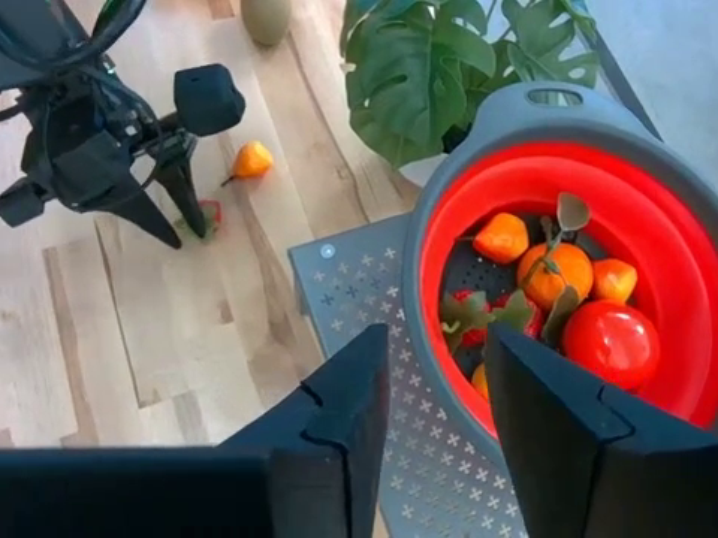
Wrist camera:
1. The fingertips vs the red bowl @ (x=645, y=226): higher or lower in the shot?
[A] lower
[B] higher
A
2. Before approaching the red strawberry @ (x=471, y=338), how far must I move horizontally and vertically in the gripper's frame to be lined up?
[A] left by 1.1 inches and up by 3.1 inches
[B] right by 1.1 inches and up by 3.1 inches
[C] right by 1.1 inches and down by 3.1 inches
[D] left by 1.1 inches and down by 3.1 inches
C
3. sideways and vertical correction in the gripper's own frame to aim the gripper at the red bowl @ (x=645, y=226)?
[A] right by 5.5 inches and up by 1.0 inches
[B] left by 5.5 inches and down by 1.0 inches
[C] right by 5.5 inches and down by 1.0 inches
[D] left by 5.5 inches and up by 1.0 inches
C
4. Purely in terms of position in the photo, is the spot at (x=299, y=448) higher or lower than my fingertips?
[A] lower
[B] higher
A
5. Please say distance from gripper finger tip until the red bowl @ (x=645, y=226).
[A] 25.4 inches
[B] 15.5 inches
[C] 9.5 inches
C
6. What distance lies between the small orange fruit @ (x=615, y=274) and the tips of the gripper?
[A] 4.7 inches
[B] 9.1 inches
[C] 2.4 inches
B
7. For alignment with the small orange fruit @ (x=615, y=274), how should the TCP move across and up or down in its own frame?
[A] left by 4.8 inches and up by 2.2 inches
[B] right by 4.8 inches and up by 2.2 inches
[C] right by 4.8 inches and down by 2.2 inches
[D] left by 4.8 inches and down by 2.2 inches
C
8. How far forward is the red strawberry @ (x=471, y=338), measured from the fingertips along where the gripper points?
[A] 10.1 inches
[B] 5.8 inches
B
